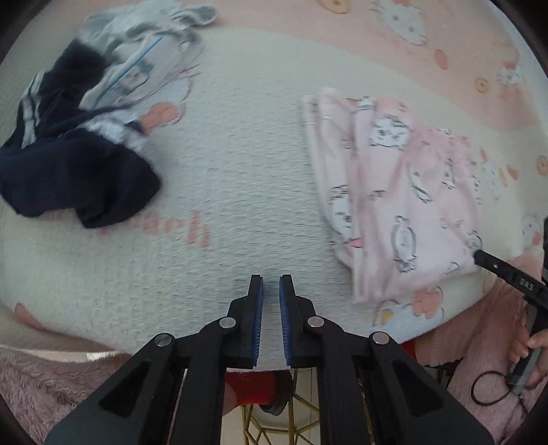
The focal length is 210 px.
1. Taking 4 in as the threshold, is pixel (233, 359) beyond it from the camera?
No.
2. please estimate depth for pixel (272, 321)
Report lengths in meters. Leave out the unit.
0.145
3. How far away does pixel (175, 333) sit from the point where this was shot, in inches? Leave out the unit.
5.1
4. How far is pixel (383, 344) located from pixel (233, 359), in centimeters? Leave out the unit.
5.5
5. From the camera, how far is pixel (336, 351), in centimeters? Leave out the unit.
6.1
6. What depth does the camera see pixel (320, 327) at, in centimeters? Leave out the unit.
7.5
